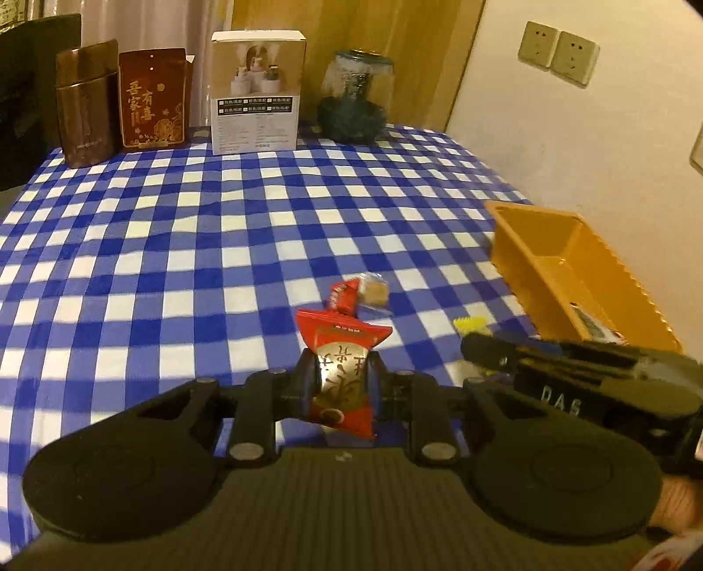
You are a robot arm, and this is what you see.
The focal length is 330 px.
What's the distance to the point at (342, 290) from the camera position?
It's 0.267 meters away.
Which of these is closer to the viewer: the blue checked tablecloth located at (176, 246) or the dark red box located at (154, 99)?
The blue checked tablecloth is closer to the camera.
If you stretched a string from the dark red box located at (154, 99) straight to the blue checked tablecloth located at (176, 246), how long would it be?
That's roughly 0.268 meters.
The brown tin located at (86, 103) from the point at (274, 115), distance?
Looks like 0.297 meters.
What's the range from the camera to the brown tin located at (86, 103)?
About 0.316 meters.
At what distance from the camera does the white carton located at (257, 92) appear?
0.399 meters from the camera.
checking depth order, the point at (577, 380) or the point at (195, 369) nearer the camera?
That would be the point at (577, 380).
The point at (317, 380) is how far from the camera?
It's 0.136 meters away.
